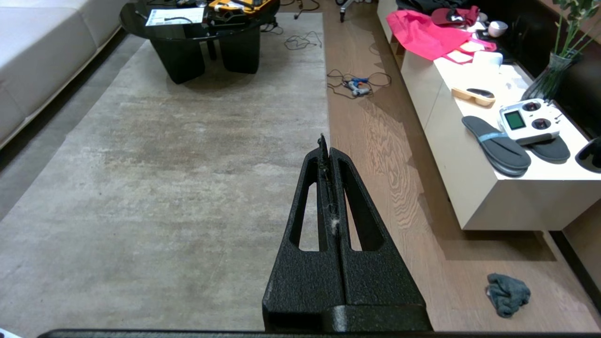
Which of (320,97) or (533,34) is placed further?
(320,97)

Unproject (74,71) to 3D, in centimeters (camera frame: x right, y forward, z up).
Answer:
(-135.9, 182.7, 60.6)

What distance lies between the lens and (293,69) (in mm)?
2086

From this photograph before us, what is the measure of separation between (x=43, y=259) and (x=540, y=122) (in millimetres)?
1846

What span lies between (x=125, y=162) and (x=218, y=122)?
51.0cm

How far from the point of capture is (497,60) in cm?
123.4

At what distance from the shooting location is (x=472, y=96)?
45.03 inches

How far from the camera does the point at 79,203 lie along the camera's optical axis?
4.376 feet

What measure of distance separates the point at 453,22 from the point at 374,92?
1.810 ft

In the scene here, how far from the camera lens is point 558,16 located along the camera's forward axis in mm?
1122

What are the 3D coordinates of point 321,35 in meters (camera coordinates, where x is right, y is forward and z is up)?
(0.179, 2.436, 1.094)

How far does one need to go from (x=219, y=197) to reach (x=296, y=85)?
960 mm

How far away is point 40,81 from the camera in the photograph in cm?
160.3

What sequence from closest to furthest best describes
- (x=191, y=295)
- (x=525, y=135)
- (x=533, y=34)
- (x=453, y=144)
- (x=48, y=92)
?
(x=525, y=135)
(x=191, y=295)
(x=453, y=144)
(x=533, y=34)
(x=48, y=92)

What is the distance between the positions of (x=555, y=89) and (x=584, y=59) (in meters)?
0.181

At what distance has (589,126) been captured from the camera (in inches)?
41.83

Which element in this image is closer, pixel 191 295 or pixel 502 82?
pixel 191 295

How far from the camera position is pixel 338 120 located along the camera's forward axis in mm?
1724

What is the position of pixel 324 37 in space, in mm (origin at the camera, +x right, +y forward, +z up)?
(200, 2414, 1065)

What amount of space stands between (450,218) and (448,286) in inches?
12.31

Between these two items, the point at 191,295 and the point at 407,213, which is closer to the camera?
the point at 191,295

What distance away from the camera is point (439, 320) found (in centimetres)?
100.4

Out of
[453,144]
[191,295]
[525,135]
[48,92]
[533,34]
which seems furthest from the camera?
[48,92]
